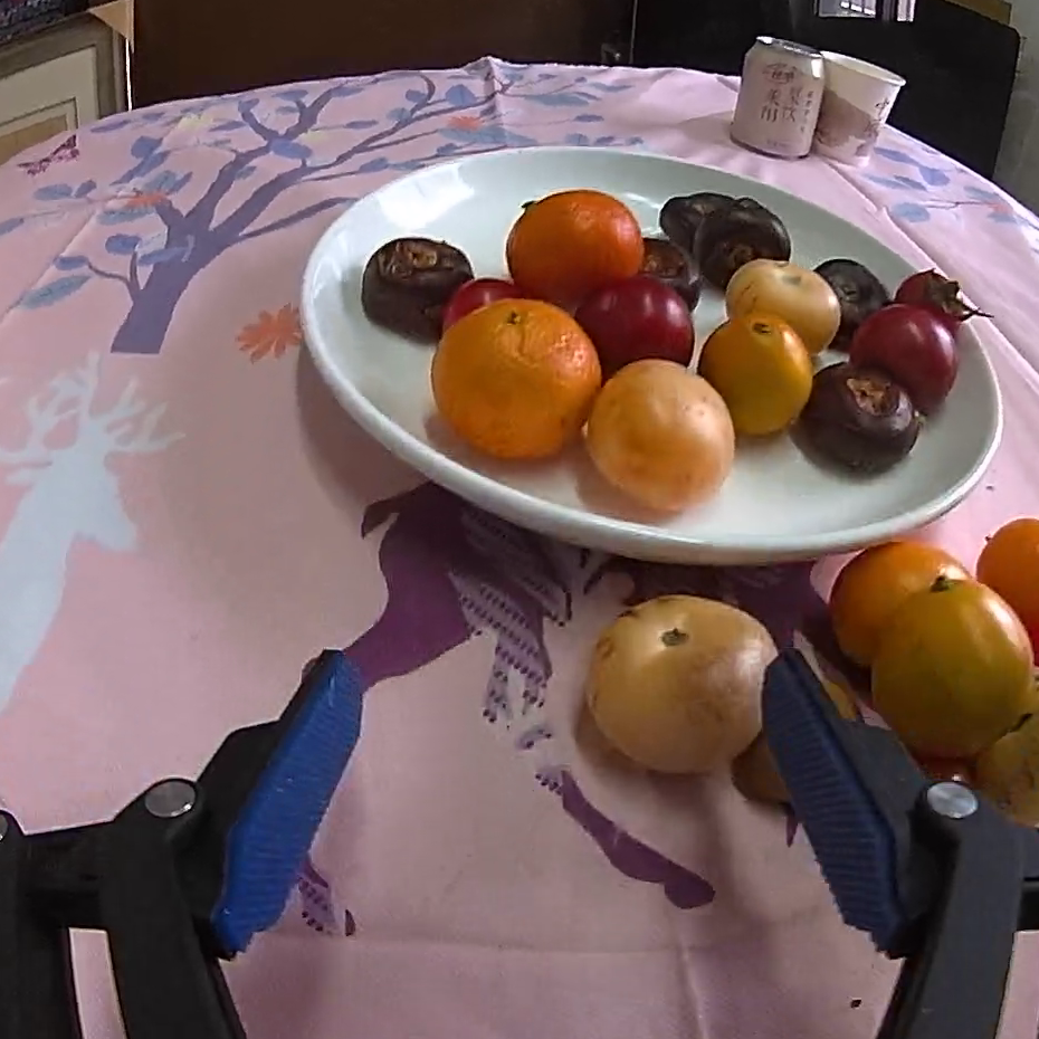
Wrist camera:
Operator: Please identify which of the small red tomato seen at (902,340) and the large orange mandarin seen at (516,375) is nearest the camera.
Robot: The large orange mandarin.
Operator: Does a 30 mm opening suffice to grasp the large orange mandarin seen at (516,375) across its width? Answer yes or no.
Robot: No.
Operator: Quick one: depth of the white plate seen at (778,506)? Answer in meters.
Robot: 0.199 m.
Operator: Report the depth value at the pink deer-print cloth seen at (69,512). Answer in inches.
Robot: 6.9 in.
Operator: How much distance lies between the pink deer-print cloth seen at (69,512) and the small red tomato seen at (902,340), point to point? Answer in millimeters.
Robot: 282 mm.
